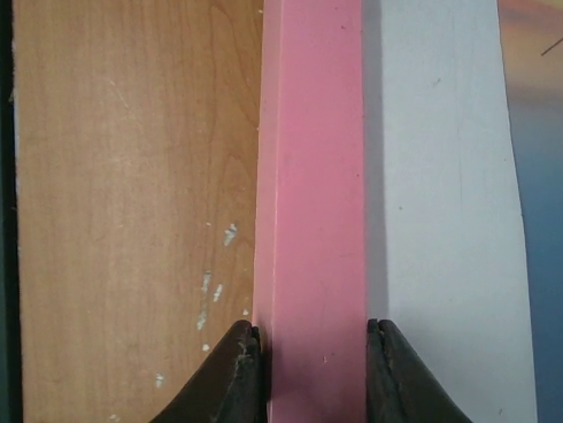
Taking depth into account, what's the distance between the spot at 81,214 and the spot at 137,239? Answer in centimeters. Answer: 3.7
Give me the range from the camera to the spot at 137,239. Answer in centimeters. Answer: 27.0
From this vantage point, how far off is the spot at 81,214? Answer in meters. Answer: 0.273
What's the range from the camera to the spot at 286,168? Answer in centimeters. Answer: 9.0
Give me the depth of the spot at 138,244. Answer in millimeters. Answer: 270
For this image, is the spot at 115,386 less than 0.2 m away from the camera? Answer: no
